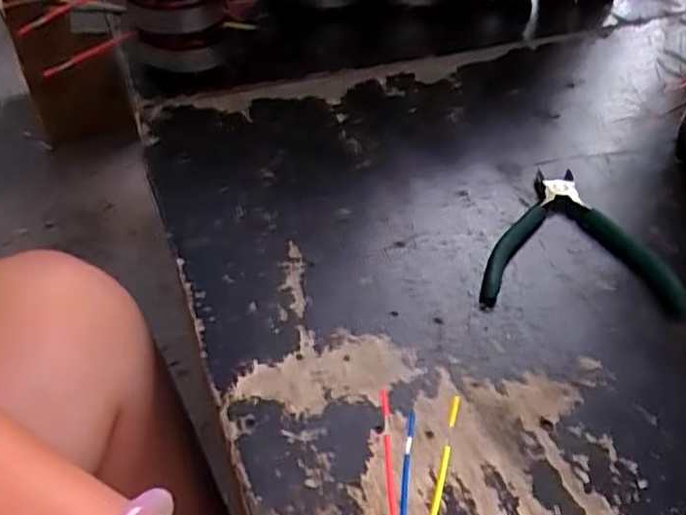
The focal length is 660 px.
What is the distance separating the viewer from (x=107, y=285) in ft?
1.35

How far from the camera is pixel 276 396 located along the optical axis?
0.37 m

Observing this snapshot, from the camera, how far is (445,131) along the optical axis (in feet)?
1.83

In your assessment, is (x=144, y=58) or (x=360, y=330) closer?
(x=360, y=330)

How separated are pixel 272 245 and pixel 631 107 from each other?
351 millimetres

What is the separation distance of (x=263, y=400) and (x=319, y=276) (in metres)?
0.10

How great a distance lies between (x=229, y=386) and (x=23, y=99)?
1.46 m

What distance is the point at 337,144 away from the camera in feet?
1.78

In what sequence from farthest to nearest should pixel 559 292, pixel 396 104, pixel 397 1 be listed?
pixel 397 1
pixel 396 104
pixel 559 292

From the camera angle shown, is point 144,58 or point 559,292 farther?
point 144,58

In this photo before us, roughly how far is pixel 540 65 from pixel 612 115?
0.11 m

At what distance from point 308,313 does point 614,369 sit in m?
0.19

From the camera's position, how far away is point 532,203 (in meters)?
0.50

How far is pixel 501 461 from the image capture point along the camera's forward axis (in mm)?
346

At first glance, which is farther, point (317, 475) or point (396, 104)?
point (396, 104)

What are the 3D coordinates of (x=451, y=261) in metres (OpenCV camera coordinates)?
(0.074, 0.003, 0.449)

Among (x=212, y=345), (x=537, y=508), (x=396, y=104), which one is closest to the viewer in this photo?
(x=537, y=508)

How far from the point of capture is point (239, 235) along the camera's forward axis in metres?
0.46

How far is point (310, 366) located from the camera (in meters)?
0.39

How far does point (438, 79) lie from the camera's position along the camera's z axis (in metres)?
0.62

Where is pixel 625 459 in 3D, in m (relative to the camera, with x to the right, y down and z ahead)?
(0.151, 0.108, 0.347)

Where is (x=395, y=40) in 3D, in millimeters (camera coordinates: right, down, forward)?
(60, -246, 748)

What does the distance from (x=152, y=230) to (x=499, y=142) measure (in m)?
0.91
